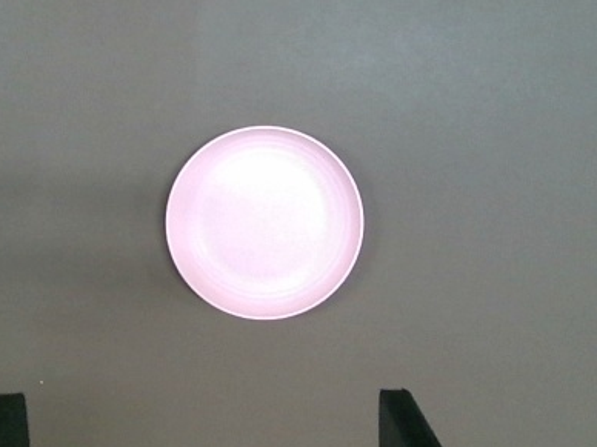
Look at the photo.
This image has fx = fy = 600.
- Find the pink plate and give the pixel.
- (266, 221)
